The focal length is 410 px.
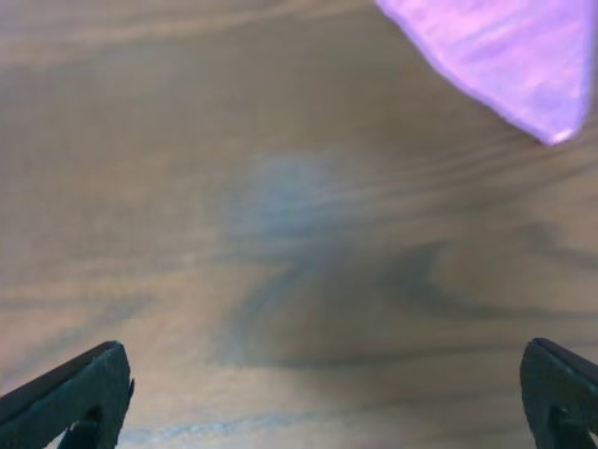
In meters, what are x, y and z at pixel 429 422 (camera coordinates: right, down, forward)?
(0.059, 0.090, 0.181)

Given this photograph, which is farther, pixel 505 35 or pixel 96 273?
pixel 505 35

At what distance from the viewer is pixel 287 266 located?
0.214 metres

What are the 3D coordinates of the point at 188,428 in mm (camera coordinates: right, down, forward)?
(-51, 94, 188)

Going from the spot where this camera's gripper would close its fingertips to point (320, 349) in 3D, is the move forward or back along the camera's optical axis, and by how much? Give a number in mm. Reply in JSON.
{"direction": "forward", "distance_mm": 102}

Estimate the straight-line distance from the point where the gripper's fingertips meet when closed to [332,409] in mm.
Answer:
105

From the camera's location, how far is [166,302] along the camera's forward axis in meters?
0.211

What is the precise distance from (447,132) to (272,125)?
0.106 m

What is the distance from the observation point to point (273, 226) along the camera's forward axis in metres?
0.223

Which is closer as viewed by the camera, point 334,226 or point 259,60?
point 334,226

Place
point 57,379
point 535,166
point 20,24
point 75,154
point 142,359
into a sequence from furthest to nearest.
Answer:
point 20,24, point 75,154, point 535,166, point 142,359, point 57,379

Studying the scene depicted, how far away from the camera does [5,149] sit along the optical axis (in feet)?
0.833

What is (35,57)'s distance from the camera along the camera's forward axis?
28.1 cm

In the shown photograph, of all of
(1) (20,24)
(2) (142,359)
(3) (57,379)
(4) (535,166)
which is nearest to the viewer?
(3) (57,379)

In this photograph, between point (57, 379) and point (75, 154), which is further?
point (75, 154)

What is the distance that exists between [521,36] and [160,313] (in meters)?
0.279

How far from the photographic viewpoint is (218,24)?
0.925 ft

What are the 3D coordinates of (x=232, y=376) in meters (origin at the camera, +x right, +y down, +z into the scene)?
(-0.032, 0.072, 0.195)

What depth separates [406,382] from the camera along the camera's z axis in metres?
0.188

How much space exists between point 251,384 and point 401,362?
7.3 cm

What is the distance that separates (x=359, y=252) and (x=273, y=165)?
0.072m

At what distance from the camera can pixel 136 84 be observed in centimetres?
26.7

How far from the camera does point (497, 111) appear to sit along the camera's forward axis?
0.787ft

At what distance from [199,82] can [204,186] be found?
0.249 ft

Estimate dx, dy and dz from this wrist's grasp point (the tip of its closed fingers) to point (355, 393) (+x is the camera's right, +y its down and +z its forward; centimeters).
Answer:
(2.2, 4.4, 9.3)

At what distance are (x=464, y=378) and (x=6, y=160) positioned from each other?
28.5 cm

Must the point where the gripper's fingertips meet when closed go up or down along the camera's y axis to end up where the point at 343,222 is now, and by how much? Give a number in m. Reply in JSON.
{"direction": "up", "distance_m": 0.036}
